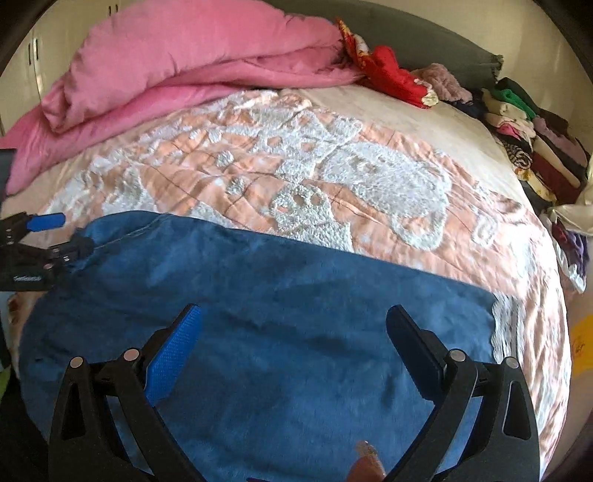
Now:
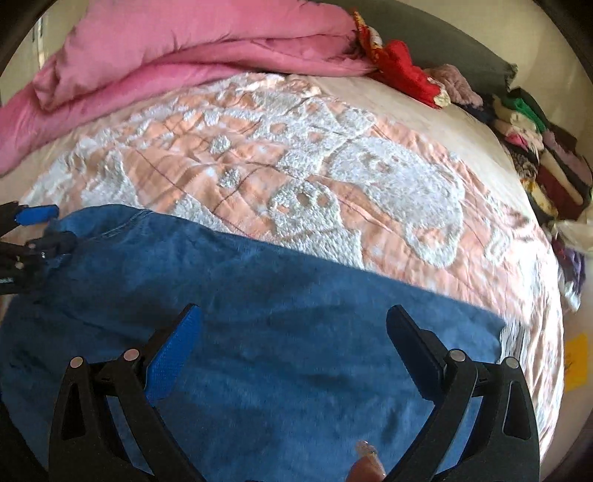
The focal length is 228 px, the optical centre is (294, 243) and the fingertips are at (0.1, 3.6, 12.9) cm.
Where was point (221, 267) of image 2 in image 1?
[233, 256]
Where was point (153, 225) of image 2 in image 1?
[174, 226]
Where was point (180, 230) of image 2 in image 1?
[198, 229]
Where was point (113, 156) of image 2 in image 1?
[130, 172]
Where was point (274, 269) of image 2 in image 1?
[277, 255]
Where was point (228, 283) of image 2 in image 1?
[239, 269]
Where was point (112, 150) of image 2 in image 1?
[129, 167]
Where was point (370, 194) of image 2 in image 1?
[356, 191]
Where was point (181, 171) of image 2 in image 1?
[194, 183]
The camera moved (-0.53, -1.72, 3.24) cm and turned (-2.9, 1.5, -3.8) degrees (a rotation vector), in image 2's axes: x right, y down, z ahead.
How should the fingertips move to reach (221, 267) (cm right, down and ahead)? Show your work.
Match in image 1: (233, 256)
Lens distortion: small
With the camera's turn undone = (233, 256) rotated by (2.9, -1.5, 3.8) degrees = (226, 240)
Disparity in y = 240 − 267 = -27 px
Pixels from centre = 240 − 243 = -3 px
Depth = (focal length × move down − pixels from centre × move ahead) / disparity = (228 × (-1.72) − (-3) × 3.24) / (-27) = (-392.16 − (-9.72)) / (-27) = -382.44 / (-27) = 14.2 cm
Right of the camera ≈ -4.7 cm
Down from the camera ≈ 1.5 cm
From the fingertips = (right, down, depth) − fingertips = (-4.7, 1.5, 14.2) − (0.1, 3.6, 12.9) = (-4.8, -2.1, 1.3) cm
Between the fingers? no
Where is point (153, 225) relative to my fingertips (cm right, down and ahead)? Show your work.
Match in image 1: (174, 226)
Lens distortion: noticeable, but triangulation still works here
With the camera's turn undone = (174, 226) rotated by (2.9, -1.5, 3.8) degrees = (167, 206)
Disparity in y = 206 − 225 = -19 px
Pixels from centre = 206 − 243 = -37 px
Depth = (focal length × move down − pixels from centre × move ahead) / disparity = (228 × (-1.72) − (-37) × 3.24) / (-19) = (-392.16 − (-119.88)) / (-19) = -272.28 / (-19) = 14.3 cm
Right of the camera ≈ -10.3 cm
Down from the camera ≈ -1.3 cm
From the fingertips = (right, down, depth) − fingertips = (-10.3, -1.3, 14.3) − (0.1, 3.6, 12.9) = (-10.4, -4.9, 1.4) cm
Between the fingers? no
